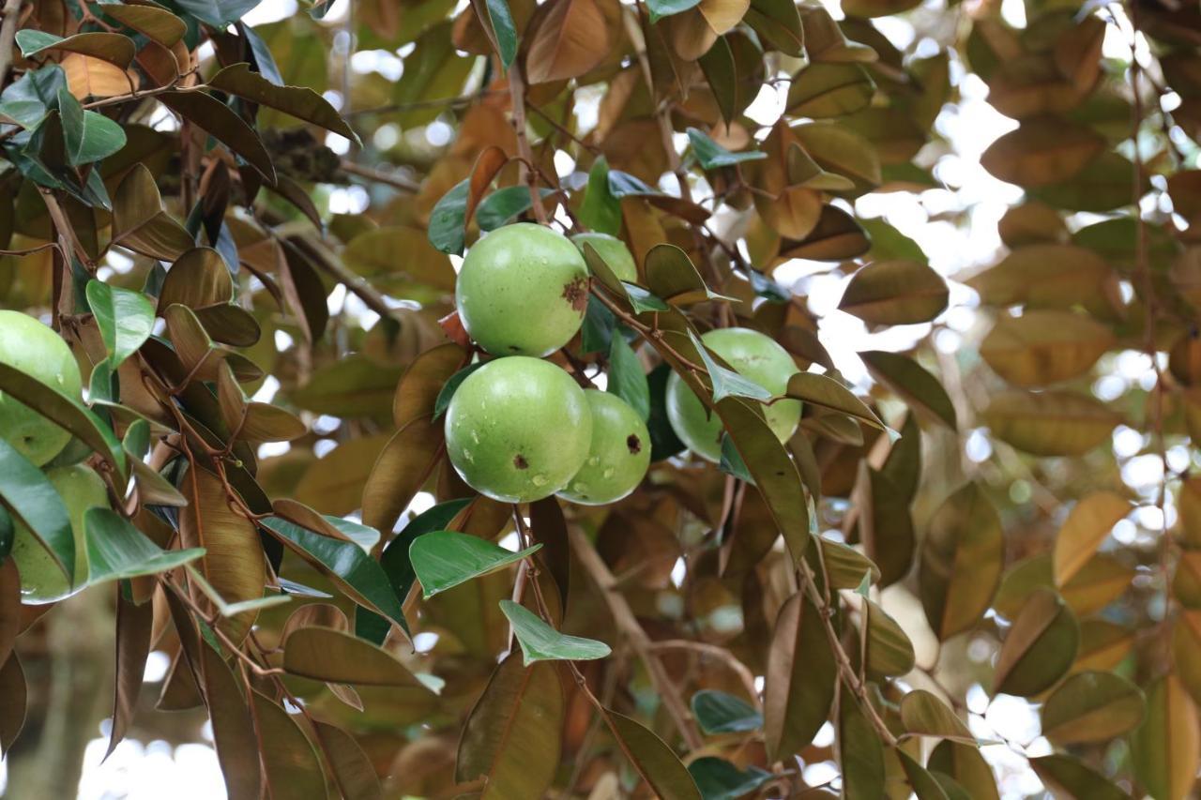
viewer distance to the glossy green leaf located at (342, 566)	80.6 cm.
the green round fruit located at (518, 429) measured width	7.5 cm.
